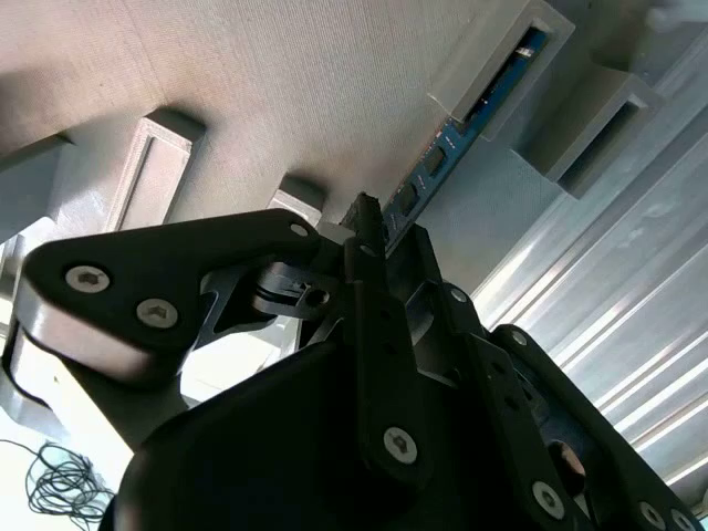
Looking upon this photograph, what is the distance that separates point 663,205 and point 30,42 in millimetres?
229

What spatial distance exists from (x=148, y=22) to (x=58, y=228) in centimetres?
8.8

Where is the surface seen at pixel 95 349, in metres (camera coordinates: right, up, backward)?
(-0.040, -0.014, -0.068)

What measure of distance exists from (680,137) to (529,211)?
2.27 inches

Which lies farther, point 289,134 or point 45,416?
point 289,134

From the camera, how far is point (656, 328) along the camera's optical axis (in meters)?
0.20

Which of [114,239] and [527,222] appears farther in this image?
[527,222]

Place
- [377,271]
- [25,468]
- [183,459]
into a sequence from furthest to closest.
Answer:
1. [25,468]
2. [377,271]
3. [183,459]

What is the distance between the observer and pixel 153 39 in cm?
13.5

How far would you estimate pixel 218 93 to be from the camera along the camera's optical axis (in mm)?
143

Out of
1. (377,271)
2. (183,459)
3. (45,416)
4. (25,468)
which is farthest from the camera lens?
(25,468)

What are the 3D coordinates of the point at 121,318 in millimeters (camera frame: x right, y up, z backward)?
(-37, -9, -70)

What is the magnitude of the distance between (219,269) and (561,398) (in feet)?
0.28

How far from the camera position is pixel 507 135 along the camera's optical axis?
15.0 cm

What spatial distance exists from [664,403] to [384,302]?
0.685 feet

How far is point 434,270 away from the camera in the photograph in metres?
0.14

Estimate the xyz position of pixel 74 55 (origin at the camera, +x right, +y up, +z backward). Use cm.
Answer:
(-8.8, 6.6, -13.8)

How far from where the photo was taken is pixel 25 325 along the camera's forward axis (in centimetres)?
6.9

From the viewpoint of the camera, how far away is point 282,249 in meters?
0.11

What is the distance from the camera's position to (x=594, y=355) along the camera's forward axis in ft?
0.68

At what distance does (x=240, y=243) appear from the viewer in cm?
10.0

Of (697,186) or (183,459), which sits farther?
(697,186)

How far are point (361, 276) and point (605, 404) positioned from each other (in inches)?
7.37
